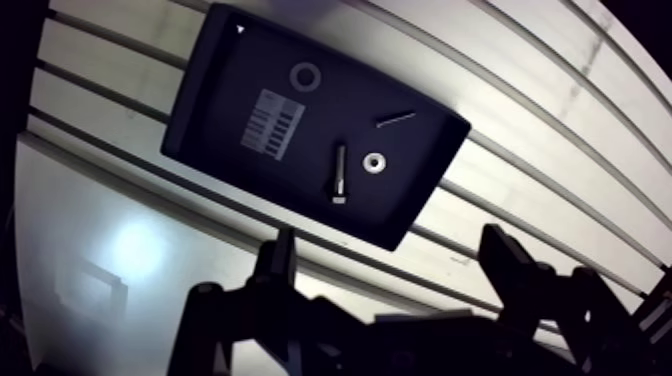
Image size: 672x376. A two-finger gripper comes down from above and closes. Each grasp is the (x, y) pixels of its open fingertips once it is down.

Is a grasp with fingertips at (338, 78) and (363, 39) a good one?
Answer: Yes

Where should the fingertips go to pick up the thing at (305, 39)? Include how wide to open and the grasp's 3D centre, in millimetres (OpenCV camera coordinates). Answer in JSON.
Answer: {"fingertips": [[336, 70], [351, 40]], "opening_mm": 25, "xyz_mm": [16, -100, 270]}

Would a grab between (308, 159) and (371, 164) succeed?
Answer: Yes

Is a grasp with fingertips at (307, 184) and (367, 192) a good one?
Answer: Yes

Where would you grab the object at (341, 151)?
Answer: [[307, 171], [372, 171]]

